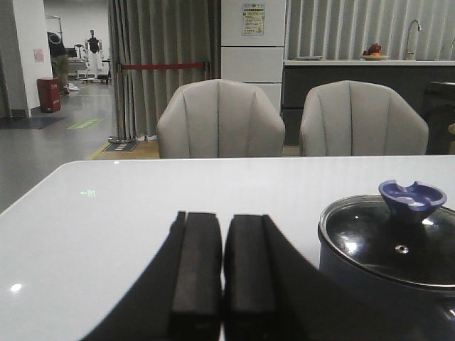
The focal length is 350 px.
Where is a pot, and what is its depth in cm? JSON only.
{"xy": [391, 256], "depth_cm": 32.0}
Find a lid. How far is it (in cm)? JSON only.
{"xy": [413, 253], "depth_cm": 31.8}
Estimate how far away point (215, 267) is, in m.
0.084
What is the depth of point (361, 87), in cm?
134.6
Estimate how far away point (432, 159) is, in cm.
91.4
